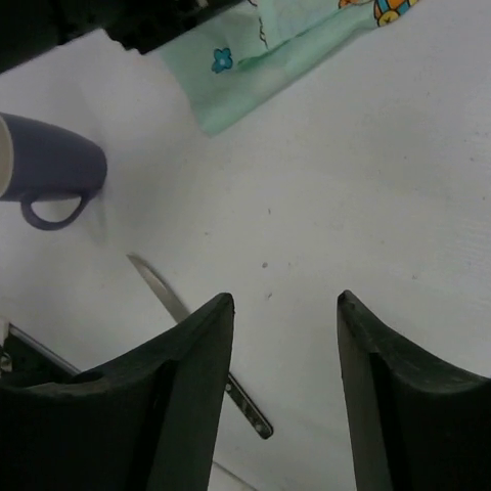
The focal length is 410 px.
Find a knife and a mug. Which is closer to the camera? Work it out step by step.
Knife: pixel (157, 281), depth ≈ 41.0 cm
Mug: pixel (27, 161), depth ≈ 35.7 cm
Comparison: 35.7 < 41.0
Answer: mug
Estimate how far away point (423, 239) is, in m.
0.289
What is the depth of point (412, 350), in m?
0.091
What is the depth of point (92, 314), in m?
0.467
